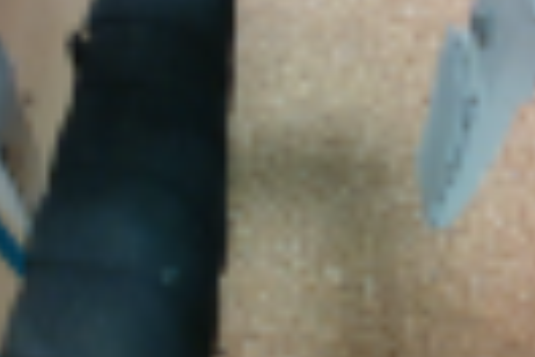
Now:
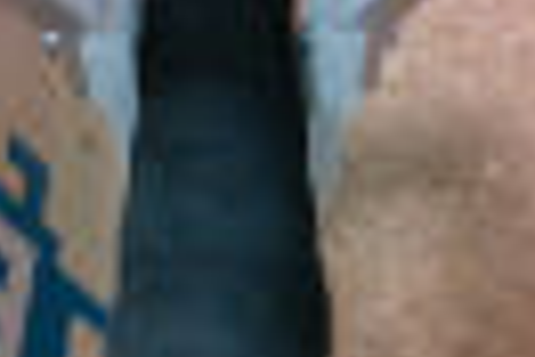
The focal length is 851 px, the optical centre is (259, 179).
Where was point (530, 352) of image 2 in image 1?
out of view
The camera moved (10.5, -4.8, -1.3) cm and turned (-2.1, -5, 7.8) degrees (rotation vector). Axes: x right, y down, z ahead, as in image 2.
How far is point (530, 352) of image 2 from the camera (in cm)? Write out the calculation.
Match in image 1: out of view, so can't triangulate
Depth by eye ≈ 24.9 cm
